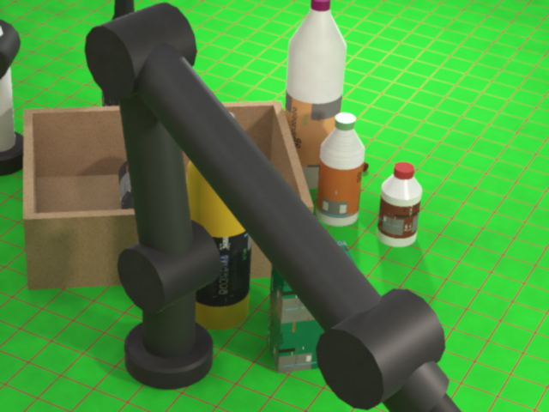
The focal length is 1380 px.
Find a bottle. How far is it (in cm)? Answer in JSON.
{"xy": [314, 85], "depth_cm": 207.8}
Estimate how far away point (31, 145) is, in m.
2.022
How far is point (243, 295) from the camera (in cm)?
186.6
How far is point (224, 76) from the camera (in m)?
2.475
